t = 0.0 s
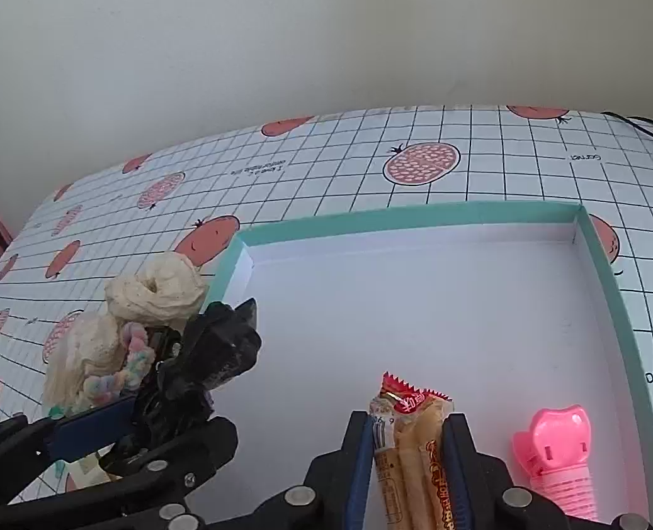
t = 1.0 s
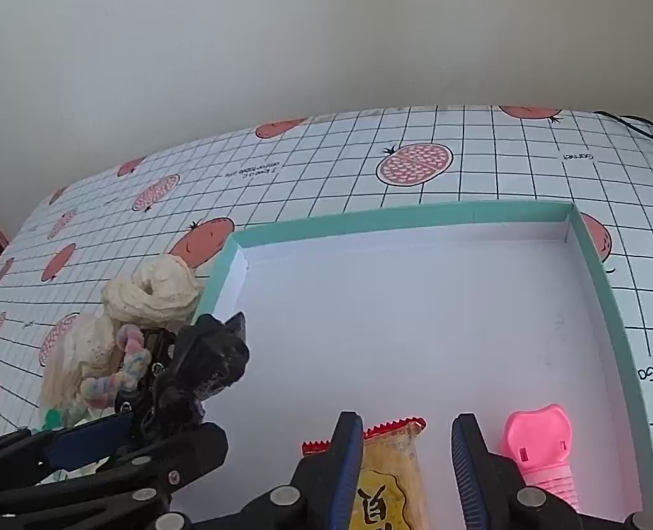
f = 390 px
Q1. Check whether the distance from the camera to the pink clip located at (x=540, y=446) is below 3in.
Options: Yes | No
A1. No

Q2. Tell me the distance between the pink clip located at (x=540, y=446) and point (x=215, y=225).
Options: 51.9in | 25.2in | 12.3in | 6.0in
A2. 12.3in

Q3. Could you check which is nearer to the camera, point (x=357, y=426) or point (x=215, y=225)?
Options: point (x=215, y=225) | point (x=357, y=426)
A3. point (x=357, y=426)

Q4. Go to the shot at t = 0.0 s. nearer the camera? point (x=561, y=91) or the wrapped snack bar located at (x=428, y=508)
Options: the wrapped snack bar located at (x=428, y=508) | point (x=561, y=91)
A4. the wrapped snack bar located at (x=428, y=508)

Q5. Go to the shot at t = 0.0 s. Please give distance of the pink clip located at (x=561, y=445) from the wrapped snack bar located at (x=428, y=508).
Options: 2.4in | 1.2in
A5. 2.4in

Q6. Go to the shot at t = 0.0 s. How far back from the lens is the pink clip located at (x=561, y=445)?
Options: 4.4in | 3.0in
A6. 4.4in

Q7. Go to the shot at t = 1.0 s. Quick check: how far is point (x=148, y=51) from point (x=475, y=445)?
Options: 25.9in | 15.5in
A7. 25.9in

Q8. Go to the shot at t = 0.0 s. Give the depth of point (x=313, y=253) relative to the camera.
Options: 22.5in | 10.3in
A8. 10.3in

